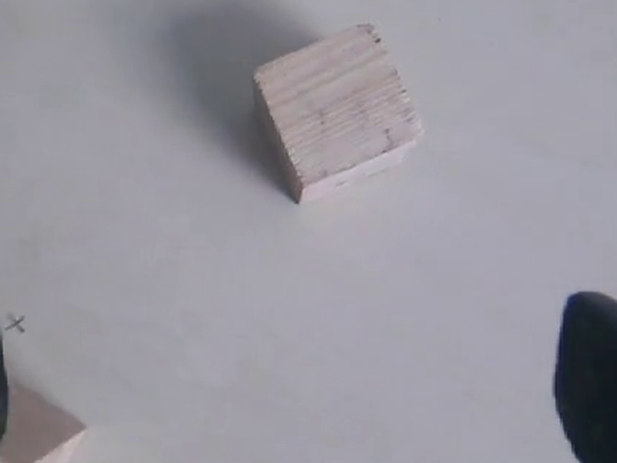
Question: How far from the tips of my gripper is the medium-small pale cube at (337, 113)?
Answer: 15.5 centimetres

